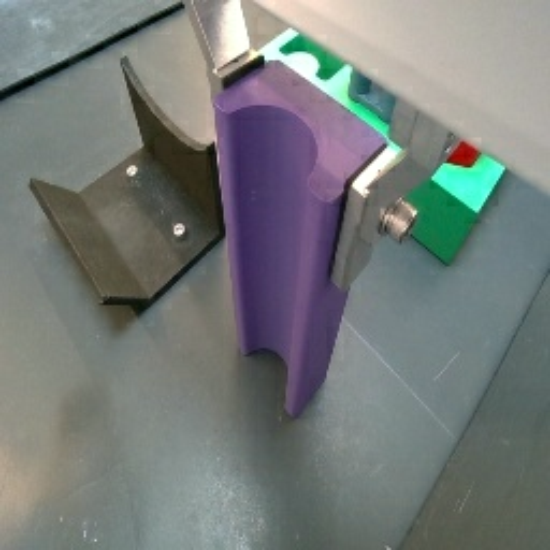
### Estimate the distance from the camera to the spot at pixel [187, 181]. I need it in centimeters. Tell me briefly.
Roughly 28.6 centimeters.

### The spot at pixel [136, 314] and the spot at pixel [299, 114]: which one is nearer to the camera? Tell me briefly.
The spot at pixel [299, 114].

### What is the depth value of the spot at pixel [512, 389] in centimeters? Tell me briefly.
It's about 21.6 centimeters away.

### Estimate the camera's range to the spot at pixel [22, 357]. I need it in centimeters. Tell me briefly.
Somewhere near 24.3 centimeters.

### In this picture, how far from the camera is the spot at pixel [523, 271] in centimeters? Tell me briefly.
Approximately 28.1 centimeters.

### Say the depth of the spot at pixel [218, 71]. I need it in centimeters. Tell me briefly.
The spot at pixel [218, 71] sits about 13.3 centimeters away.

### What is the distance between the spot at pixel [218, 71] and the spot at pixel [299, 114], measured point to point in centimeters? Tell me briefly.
Straight line: 3.6 centimeters.

